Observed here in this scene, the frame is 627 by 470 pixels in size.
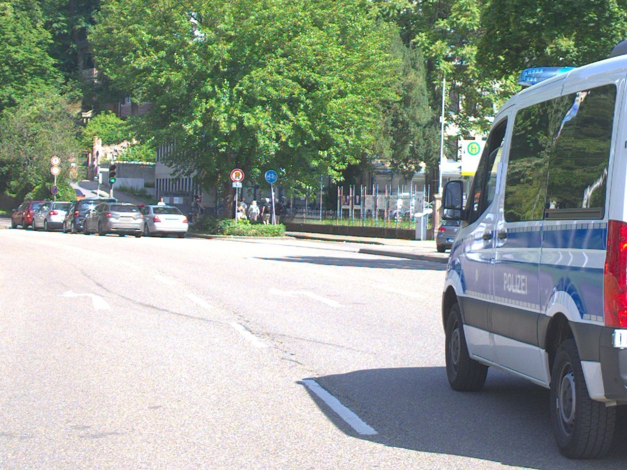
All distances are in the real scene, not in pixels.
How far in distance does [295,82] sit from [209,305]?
48458 millimetres

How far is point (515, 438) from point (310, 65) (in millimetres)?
63292

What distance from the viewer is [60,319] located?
63.4 feet

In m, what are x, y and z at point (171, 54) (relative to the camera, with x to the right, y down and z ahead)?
(-6.38, -8.10, 70.62)

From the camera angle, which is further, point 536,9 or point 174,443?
point 536,9

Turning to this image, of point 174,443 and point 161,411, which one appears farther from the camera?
point 161,411

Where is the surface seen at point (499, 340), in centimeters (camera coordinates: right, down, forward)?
(134, 75, 1125)

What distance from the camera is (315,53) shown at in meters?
72.1

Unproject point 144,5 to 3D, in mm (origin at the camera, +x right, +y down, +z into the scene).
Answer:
(-7925, -10719, 73486)

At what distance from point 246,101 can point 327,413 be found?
59.3 metres

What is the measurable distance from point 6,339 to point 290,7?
172 feet

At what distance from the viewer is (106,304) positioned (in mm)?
21900

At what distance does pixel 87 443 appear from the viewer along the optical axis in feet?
32.0

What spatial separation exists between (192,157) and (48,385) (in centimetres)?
6620

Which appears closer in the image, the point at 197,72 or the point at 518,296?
the point at 518,296

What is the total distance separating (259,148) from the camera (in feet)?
240

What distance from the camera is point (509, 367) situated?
36.1 feet

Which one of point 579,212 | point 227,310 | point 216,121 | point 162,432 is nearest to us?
point 579,212

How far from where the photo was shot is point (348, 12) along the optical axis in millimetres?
75371

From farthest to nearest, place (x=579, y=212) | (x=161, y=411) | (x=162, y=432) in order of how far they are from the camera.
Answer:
1. (x=161, y=411)
2. (x=162, y=432)
3. (x=579, y=212)

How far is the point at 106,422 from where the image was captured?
10.6 metres

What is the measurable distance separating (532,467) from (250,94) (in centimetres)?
6222

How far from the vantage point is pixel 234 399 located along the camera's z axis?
11.8 m
